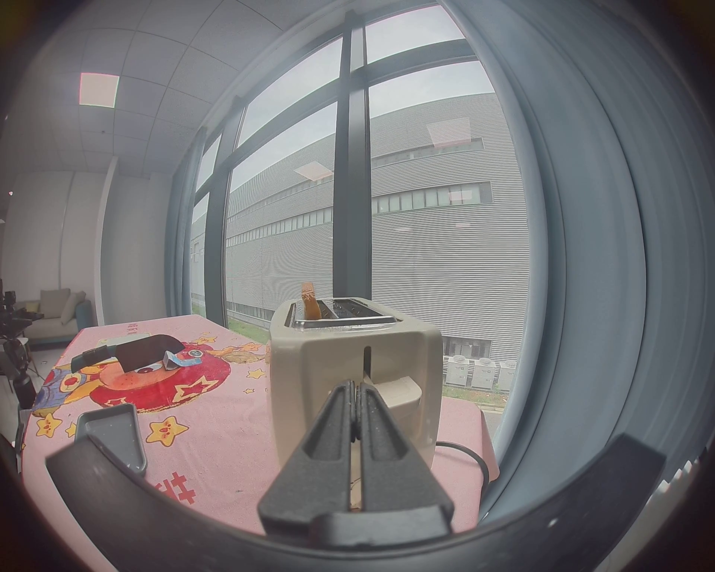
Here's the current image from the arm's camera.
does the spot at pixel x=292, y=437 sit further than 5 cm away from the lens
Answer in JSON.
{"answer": true}
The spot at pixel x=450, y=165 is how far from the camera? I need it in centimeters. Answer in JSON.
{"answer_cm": 53.4}
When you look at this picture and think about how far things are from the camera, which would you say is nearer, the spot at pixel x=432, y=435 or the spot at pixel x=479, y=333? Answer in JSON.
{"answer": "spot at pixel x=432, y=435"}
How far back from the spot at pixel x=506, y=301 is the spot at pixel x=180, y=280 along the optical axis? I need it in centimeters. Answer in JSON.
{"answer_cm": 119.8}
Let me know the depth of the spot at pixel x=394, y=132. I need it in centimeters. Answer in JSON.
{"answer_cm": 65.9}
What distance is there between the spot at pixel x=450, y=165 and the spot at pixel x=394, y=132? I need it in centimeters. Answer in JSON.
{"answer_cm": 31.1}
